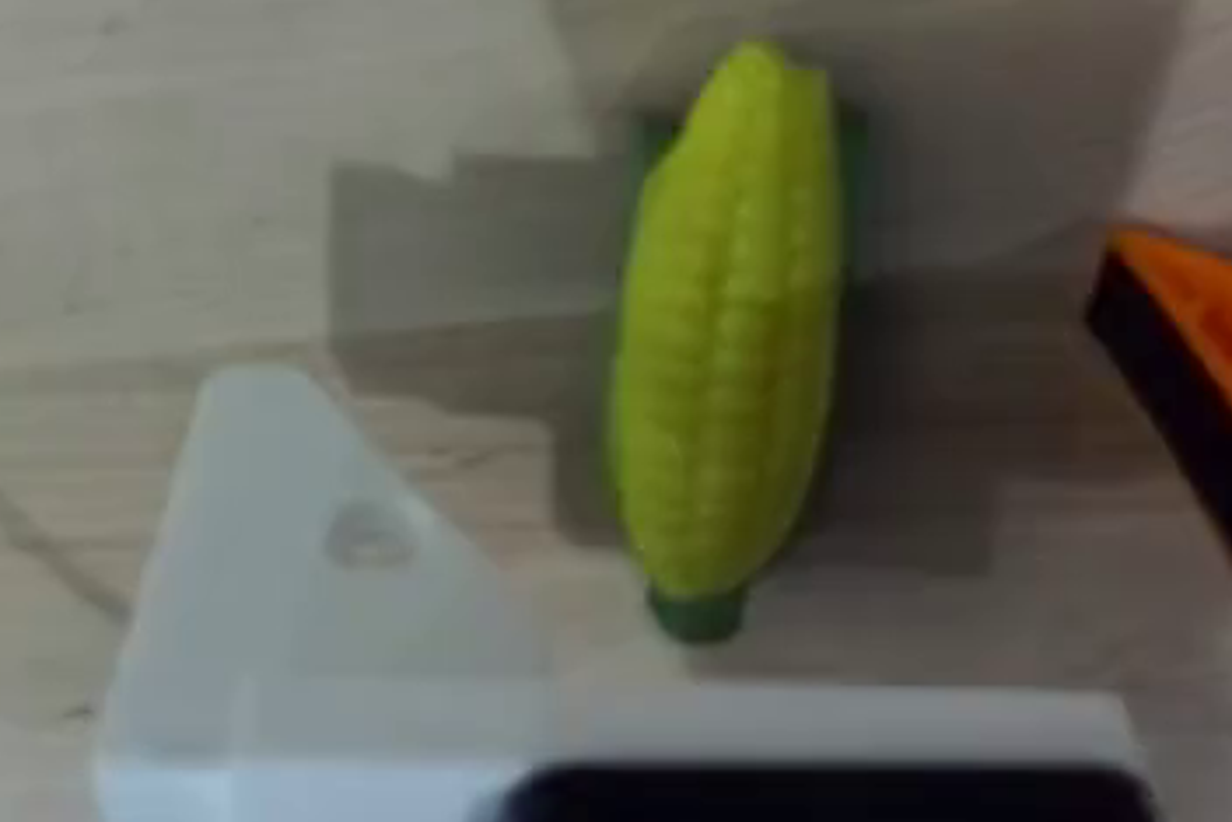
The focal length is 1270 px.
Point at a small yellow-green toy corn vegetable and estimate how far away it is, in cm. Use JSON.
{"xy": [733, 337], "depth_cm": 17.8}
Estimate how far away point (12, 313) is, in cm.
22.9
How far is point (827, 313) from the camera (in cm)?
18.1
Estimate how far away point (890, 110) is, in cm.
19.5
